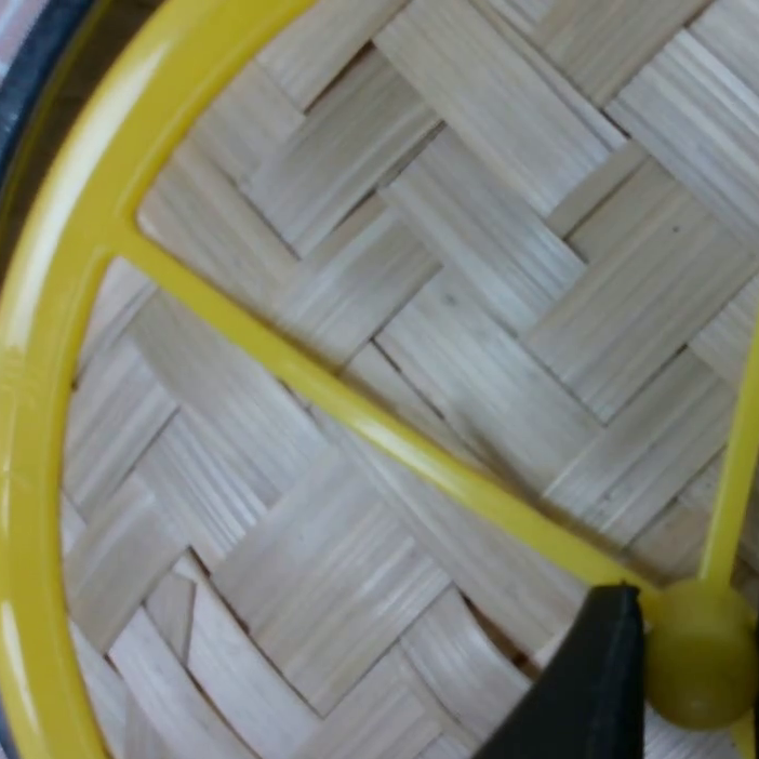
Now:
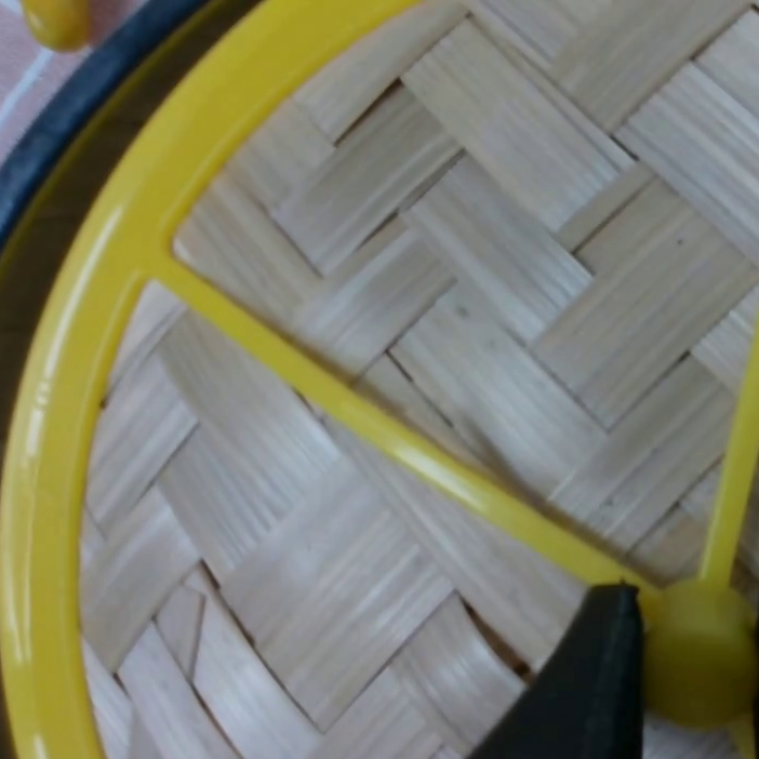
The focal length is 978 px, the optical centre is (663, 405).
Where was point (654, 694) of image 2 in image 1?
on the gripper
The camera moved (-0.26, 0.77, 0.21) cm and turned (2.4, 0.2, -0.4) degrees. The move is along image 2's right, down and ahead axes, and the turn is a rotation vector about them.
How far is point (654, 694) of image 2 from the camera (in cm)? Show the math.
Same point in image 1: it moves with the camera, so can't triangulate
Depth by eye ≈ 10.5 cm
